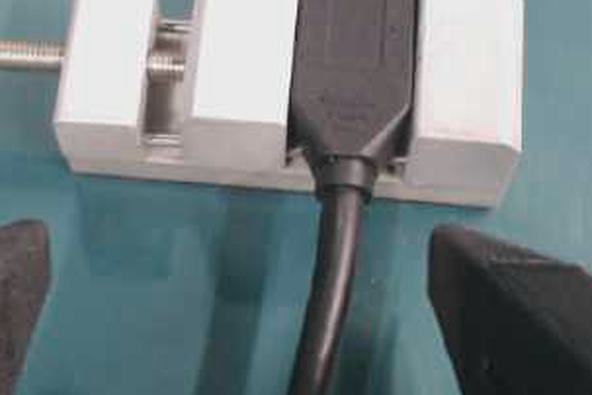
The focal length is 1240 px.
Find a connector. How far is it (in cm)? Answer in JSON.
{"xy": [352, 92], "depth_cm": 16.7}
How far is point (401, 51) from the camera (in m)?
0.169
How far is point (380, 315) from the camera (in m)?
0.177
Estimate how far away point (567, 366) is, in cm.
11.4
